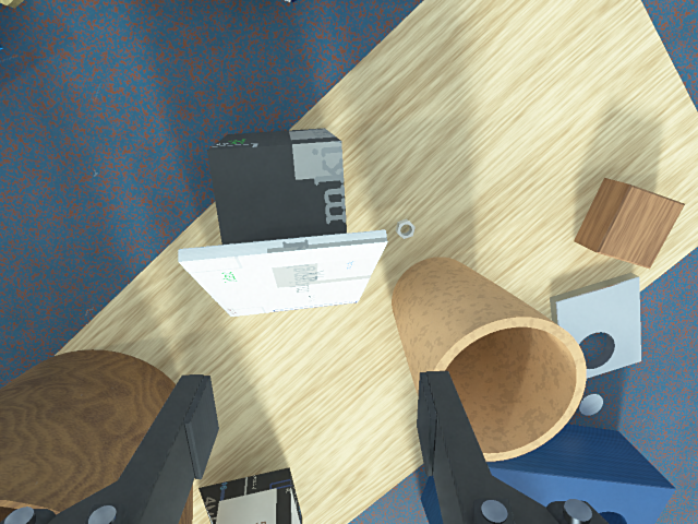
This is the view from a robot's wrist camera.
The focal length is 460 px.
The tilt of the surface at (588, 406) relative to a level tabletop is 0°.
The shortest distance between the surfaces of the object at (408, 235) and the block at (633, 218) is 10 cm.
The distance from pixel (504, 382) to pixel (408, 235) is 10 cm.
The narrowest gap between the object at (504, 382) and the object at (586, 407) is 12 cm.
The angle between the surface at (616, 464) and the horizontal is 90°.
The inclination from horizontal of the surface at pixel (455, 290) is 85°.
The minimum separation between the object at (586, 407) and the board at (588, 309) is 2 cm.
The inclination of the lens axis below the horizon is 68°.
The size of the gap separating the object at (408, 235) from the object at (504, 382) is 2 cm.
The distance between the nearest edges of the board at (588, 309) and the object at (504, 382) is 5 cm.
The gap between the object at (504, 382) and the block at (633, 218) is 6 cm.
